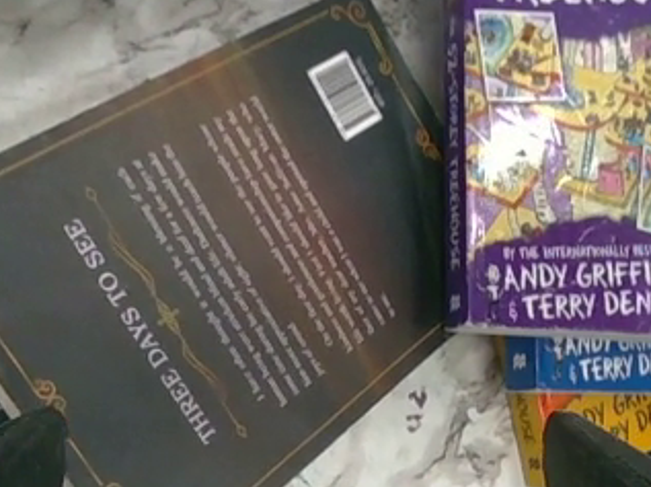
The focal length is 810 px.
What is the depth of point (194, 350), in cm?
27.8
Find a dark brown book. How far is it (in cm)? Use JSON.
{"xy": [198, 268], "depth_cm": 28.2}
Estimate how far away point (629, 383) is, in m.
0.379
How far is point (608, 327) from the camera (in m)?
0.337
